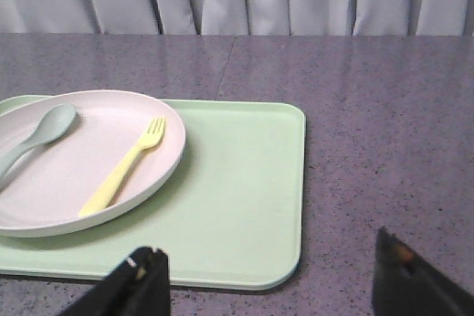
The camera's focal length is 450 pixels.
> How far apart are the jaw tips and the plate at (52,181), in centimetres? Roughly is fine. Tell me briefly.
My estimate: 38 centimetres.
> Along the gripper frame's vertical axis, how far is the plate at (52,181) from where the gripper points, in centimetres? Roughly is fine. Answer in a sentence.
Move the gripper 11 centimetres down.
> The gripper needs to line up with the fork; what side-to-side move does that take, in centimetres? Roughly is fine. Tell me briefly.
Just about 15 centimetres to the left.
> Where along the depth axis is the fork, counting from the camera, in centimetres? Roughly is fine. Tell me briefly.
Roughly 41 centimetres.
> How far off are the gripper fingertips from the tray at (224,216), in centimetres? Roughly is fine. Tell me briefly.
Around 29 centimetres, I'd say.
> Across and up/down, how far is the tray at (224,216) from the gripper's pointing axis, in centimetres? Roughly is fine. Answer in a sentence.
It's 4 centimetres to the left and 12 centimetres down.
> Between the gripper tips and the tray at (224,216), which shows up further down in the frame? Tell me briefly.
The gripper tips are further down in the frame.
